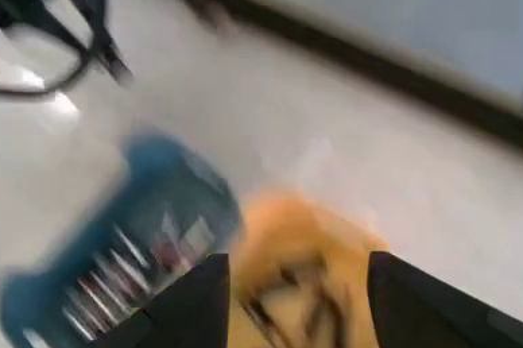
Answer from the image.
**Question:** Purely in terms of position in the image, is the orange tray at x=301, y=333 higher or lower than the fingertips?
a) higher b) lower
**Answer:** b

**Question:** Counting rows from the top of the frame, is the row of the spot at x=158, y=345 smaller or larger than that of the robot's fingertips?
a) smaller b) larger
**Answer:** b

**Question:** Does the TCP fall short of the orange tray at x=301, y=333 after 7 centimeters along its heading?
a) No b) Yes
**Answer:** b

